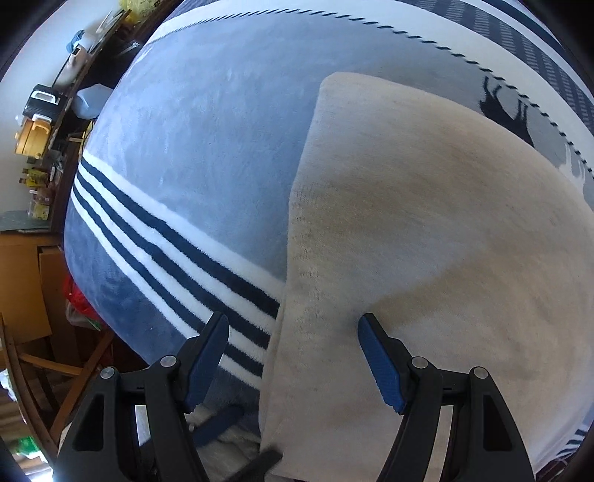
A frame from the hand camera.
the cream knit garment at (446, 223) observed depth:
108 mm
the blue blanket at (204, 130) observed depth:
156 mm
the surface at (126, 161) observed depth:
194 mm
the surface at (239, 158) observed depth:
147 mm
the surface at (227, 394) observed depth:
164 mm
the surface at (138, 232) observed depth:
187 mm
